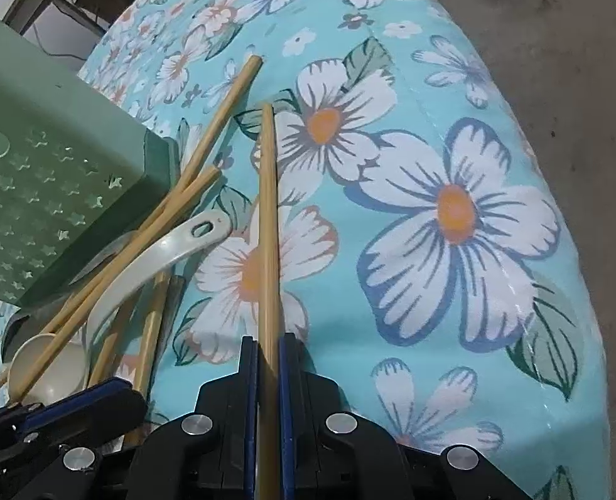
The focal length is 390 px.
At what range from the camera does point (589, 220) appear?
1.662 feet

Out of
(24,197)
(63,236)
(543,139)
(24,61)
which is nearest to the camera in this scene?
(24,61)

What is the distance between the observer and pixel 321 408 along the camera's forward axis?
8.5 cm

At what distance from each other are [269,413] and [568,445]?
8.4cm

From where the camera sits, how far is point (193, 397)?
130 mm

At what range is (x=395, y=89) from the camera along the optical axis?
0.132 meters

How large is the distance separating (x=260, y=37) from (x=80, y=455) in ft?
0.711

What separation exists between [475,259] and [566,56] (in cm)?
83.2

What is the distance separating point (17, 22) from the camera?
2.060 feet

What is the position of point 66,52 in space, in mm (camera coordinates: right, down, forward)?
(-1229, -1047, 1531)

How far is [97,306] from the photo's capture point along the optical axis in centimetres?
15.7

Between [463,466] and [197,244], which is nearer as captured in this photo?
[463,466]

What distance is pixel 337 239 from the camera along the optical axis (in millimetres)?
122

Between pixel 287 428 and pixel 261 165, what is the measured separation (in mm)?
104

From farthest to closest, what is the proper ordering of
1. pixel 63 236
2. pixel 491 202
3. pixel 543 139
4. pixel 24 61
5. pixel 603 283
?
1. pixel 543 139
2. pixel 603 283
3. pixel 63 236
4. pixel 24 61
5. pixel 491 202

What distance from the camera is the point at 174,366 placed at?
5.60 inches

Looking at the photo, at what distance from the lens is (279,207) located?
0.141 metres

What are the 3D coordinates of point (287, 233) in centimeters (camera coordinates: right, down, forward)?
(-0.7, -0.6, 13.4)

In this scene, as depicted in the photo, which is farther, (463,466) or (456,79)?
(456,79)

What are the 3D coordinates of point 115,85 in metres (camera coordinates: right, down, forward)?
(-0.198, -0.174, 0.342)

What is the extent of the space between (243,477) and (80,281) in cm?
18.3

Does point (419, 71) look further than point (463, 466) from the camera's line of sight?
Yes

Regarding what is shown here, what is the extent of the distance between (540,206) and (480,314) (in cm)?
4.1
